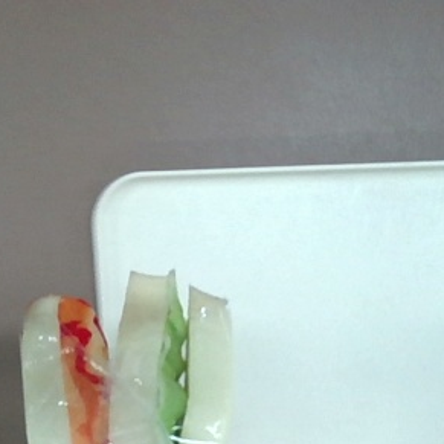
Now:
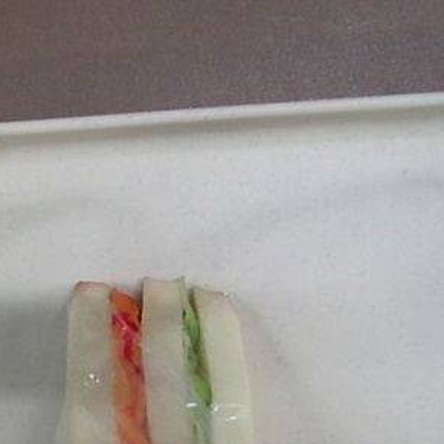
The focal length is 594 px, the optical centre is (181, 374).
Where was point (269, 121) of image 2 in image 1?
[258, 173]
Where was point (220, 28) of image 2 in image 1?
[238, 133]
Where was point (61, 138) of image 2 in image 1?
[167, 178]
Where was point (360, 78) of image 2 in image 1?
[299, 156]
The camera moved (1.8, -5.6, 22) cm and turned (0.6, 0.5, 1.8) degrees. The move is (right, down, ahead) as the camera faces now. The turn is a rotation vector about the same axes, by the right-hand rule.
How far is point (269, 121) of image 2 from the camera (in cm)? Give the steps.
Same point in image 1: (258, 173)
Lens distortion: small
Without the rotation = (258, 173) rotated by (-0.6, -0.5, -1.8) degrees = (246, 178)
Disparity in y = 178 - 121 = 57 px
Pixels from centre = 178 - 374 = -196 px
Depth = (focal length · move down - pixels from centre · move ahead) / disparity = (594 · (-5.6) - (-196) · 22) / 57 = (-3326.4 - (-4312)) / 57 = 985.6 / 57 = 17.3 cm
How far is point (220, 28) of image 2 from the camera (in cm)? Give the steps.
Same point in image 1: (238, 133)
Lens distortion: small
Without the rotation = (238, 133) rotated by (-0.6, -0.5, -1.8) degrees = (225, 139)
Disparity in y = 139 - 28 = 111 px
Pixels from centre = 139 - 374 = -235 px
Depth = (focal length · move down - pixels from centre · move ahead) / disparity = (594 · (-5.6) - (-235) · 22) / 111 = (-3326.4 - (-5170)) / 111 = 1843.6 / 111 = 16.6 cm
